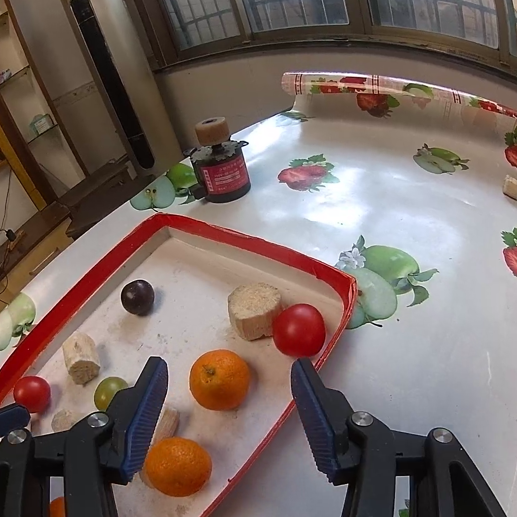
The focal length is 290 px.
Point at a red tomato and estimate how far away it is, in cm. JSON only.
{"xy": [299, 331], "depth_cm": 15.0}
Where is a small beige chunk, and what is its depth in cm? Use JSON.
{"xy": [255, 305], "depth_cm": 17.5}
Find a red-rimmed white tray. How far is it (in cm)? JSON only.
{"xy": [192, 261], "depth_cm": 26.0}
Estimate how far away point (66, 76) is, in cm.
136.4
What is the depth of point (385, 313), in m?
0.180
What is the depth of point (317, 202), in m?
0.278
